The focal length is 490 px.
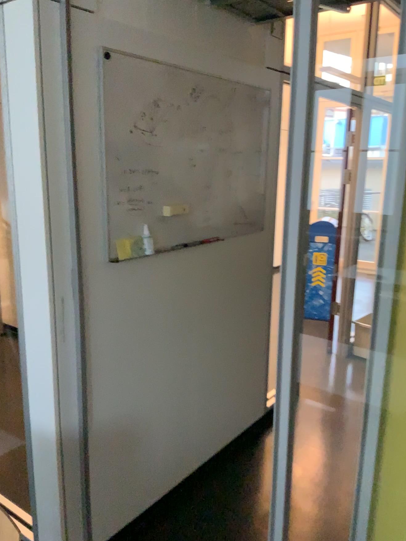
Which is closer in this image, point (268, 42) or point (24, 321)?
point (24, 321)

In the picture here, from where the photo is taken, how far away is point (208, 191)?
233cm

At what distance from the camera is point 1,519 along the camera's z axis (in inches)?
47.1

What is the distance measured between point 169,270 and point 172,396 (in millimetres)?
626

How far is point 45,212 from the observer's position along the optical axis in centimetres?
168

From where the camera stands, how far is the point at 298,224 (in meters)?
1.11

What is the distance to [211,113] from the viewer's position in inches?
89.4

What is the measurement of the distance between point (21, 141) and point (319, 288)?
348 centimetres

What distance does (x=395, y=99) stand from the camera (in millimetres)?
976

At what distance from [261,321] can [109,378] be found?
1.26 meters

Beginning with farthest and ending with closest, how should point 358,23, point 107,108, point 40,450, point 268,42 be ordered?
point 358,23
point 268,42
point 40,450
point 107,108

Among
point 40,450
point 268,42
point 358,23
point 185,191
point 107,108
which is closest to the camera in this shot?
point 107,108

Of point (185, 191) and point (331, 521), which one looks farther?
point (331, 521)

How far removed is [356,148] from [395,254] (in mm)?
3260

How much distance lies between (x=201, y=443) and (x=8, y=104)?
6.20 feet

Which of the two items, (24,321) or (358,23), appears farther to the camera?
(358,23)

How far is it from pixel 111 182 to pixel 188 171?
46 centimetres

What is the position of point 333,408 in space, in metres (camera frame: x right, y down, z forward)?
(0.90, 0.96, 3.42)

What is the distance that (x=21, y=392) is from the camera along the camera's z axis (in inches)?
74.5

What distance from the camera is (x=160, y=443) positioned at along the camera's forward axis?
7.64 ft

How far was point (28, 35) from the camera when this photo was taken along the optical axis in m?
1.55

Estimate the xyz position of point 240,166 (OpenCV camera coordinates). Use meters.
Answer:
(0.20, -0.54, 2.55)

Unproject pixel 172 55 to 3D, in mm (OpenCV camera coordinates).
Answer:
(-127, -875, 2013)
